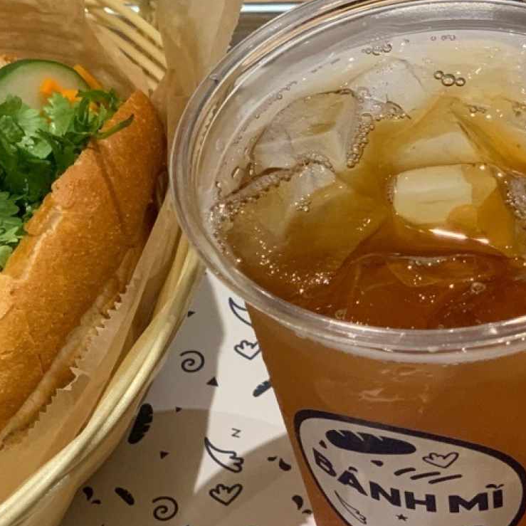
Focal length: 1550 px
Prompt: Please compare the ice cube located at (301, 228) and the cucumber slice and say which is nearer to the camera.
Response: The ice cube

Prompt: Please compare point (36, 116) and the cup logo and say which is nearer to the camera.
Response: The cup logo

Prompt: Based on this photo, what's the distance between the ice cube located at (301, 228) and the cucumber slice located at (28, 82)? In cm, please. A rough figure will do. Spell it out.
Response: Nineteen centimetres

Prompt: Please report the distance between the lens and point (196, 477). In cm, please. A rough figure will do. Spell it out.
Response: Forty-three centimetres

Prompt: i need the depth for point (29, 272)
In cm, please. A rough figure will do. Spell it out.
Response: Forty-five centimetres

Prompt: What's the 3D distance point (36, 116) to the cup logo located at (412, 487)? In cm, please. A rough figure will do. Spell it out.
Response: Twenty centimetres

Prompt: How far is point (29, 272) from point (196, 477)? In cm, please. A rough figure will do. Spell it out.
Response: Eight centimetres

Prompt: How far off is point (188, 63) from whoever took this picture? In cm, please. A rough figure will do. Spell it out.
Response: Forty-six centimetres

